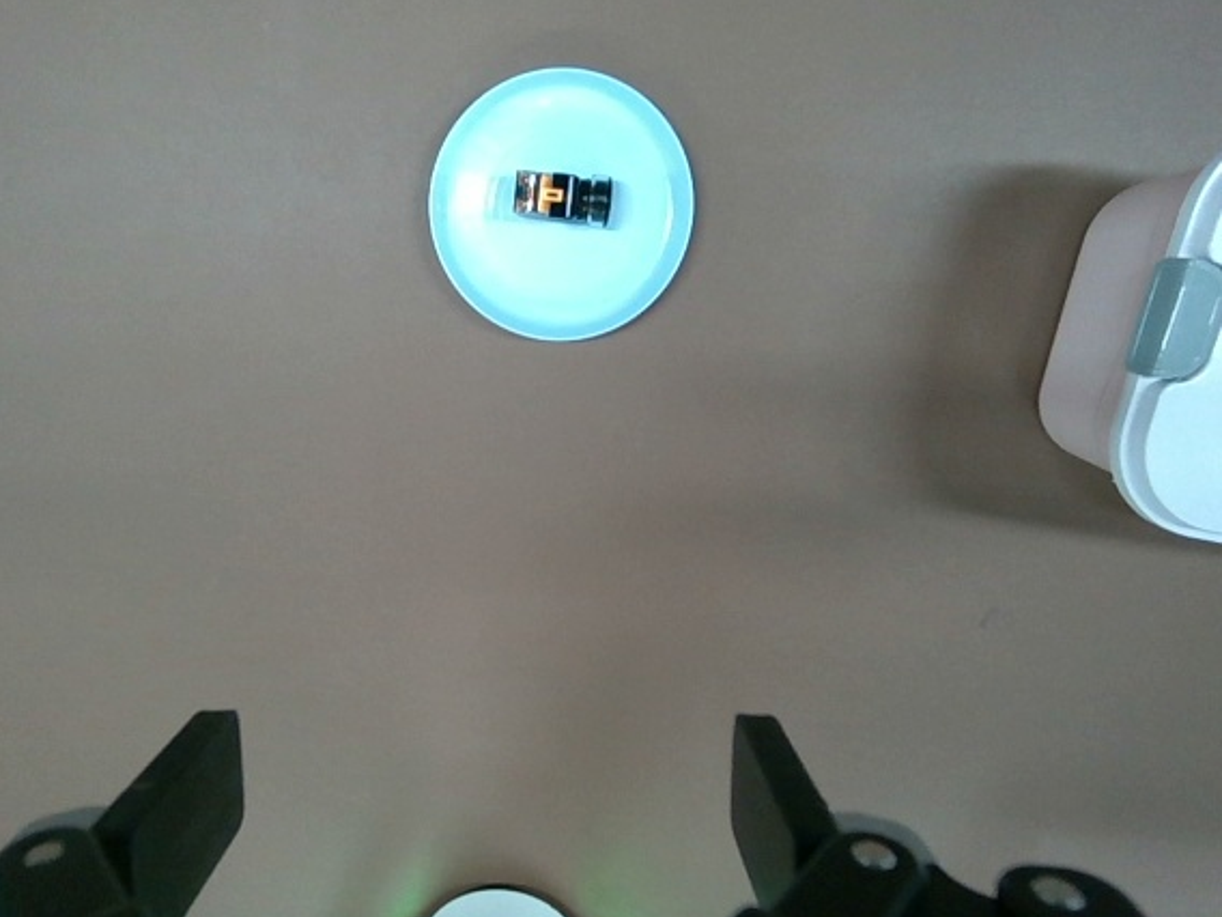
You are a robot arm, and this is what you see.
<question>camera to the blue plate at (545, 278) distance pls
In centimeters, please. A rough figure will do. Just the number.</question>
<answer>60</answer>
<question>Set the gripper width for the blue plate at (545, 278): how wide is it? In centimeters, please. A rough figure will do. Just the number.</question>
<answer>19</answer>
